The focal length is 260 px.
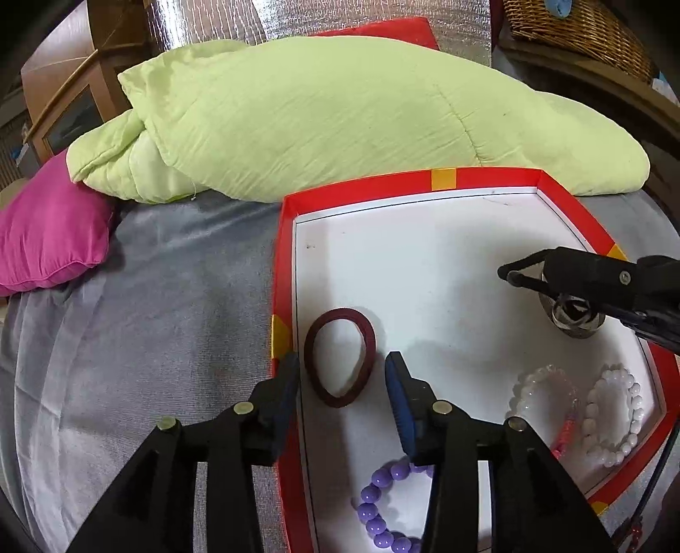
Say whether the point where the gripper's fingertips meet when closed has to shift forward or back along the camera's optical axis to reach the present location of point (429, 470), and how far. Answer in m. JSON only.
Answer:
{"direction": "back", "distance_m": 0.035}

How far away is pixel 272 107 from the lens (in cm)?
16.2

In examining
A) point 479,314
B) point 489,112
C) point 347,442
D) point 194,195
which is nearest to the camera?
point 347,442

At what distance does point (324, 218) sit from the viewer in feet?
0.70

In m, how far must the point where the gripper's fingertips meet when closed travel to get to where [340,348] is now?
0.02

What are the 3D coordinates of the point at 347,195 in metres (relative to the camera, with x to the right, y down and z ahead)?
(0.006, -0.080, 0.207)

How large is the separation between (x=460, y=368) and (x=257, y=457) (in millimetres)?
109

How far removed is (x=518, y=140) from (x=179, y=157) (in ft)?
1.03

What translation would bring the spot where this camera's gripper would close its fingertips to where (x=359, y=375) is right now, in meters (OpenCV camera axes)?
(0.011, 0.010, 0.004)

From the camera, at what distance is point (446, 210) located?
0.20 meters

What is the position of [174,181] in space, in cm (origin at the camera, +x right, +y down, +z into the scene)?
(-16.7, -11.2, 20.8)

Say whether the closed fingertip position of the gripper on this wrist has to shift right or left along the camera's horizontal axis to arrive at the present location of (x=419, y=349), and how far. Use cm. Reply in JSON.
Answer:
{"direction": "right", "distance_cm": 4.4}

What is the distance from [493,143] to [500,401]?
8.63 inches

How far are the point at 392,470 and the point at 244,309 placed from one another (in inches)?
5.63

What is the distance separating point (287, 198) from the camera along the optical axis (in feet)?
0.65

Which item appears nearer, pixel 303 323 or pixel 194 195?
pixel 303 323

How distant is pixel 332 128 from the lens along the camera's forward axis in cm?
17.7

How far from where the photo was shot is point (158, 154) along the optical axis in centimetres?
17.8

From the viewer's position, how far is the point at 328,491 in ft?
0.33

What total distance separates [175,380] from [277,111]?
21.6cm

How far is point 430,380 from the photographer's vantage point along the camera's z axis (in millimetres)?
126

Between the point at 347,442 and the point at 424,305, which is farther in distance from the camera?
the point at 424,305

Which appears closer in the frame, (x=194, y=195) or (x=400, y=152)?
(x=400, y=152)

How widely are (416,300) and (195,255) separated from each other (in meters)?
0.22

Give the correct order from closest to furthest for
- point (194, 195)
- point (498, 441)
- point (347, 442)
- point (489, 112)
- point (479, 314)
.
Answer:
point (498, 441), point (347, 442), point (479, 314), point (489, 112), point (194, 195)

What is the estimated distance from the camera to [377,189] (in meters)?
0.20

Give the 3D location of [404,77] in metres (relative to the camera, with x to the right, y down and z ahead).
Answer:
(0.054, -0.180, 0.158)
